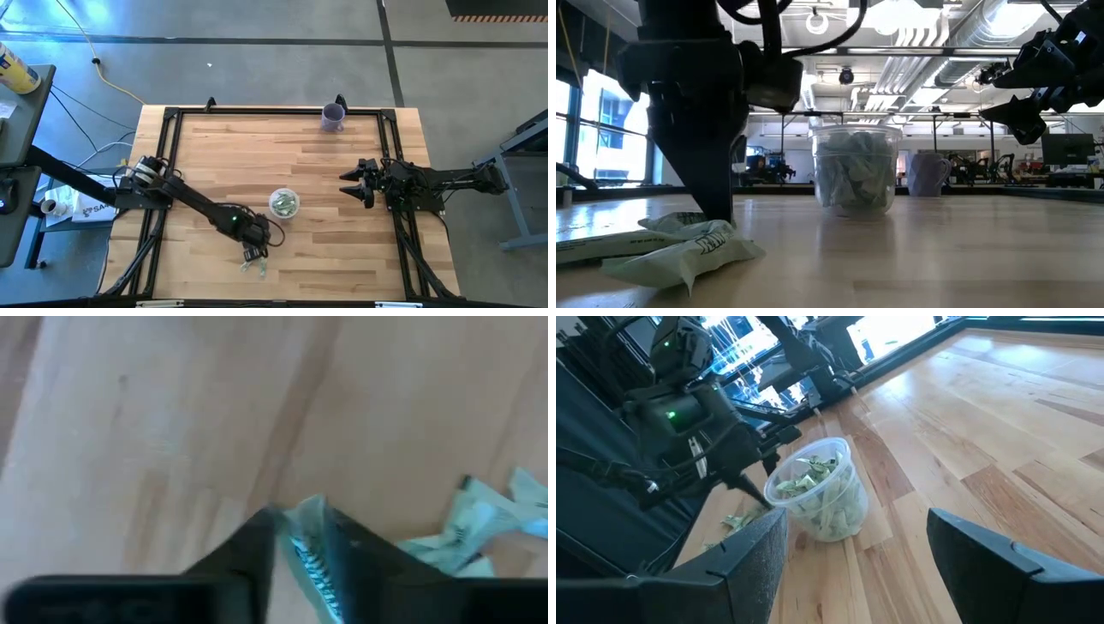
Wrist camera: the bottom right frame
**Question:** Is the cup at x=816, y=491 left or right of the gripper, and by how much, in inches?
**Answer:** 1.1 inches left or so.

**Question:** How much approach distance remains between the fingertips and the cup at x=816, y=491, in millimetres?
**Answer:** 140 millimetres from the fingertips.

